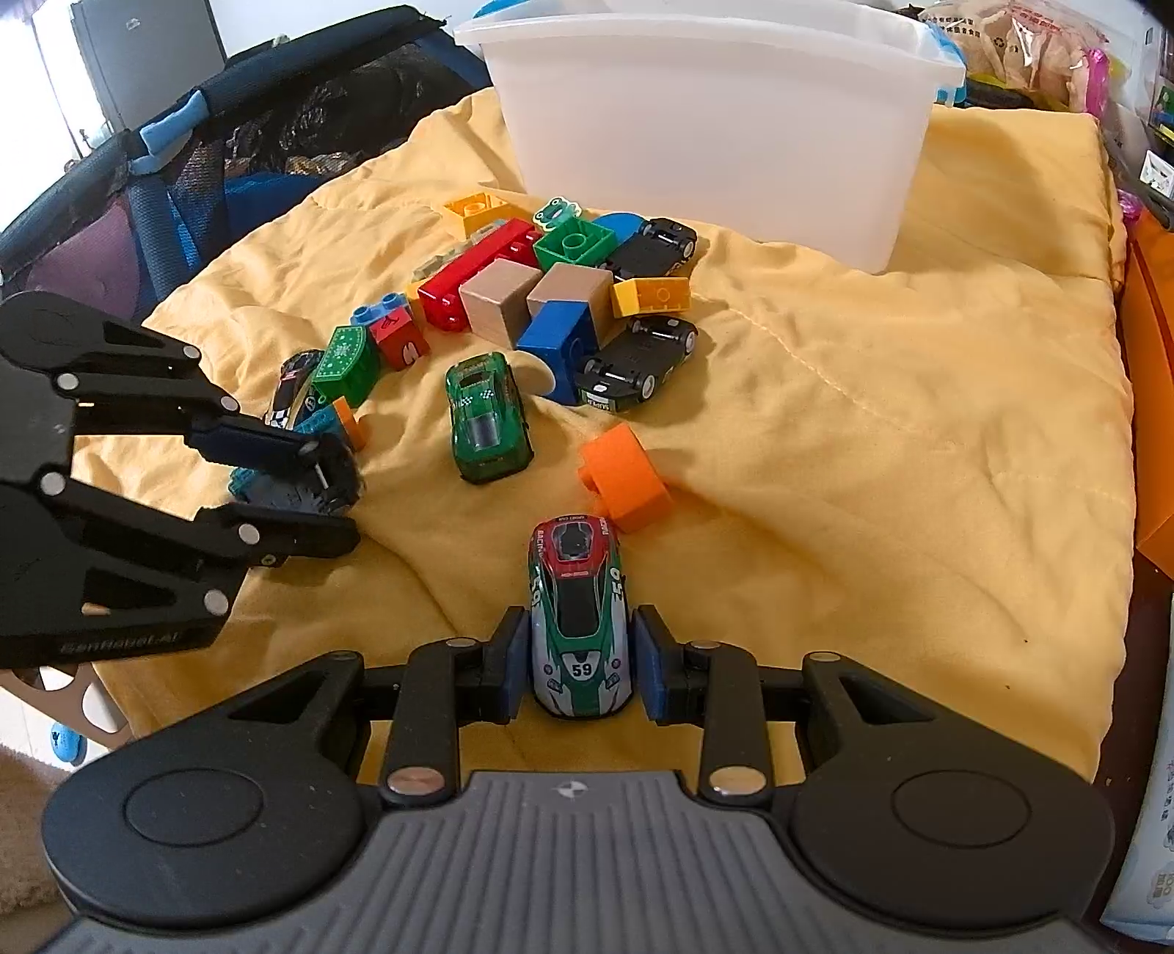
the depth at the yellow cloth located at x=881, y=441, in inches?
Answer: About 7.3 inches.
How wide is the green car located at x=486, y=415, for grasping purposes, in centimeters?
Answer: About 2.8 centimeters.
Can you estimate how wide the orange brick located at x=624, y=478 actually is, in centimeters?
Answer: About 2.2 centimeters.
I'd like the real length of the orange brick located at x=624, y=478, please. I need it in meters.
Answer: About 0.035 meters.
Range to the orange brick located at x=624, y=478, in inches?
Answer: About 6.9 inches.
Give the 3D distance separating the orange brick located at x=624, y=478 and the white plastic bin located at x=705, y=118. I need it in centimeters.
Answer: About 19.5 centimeters.
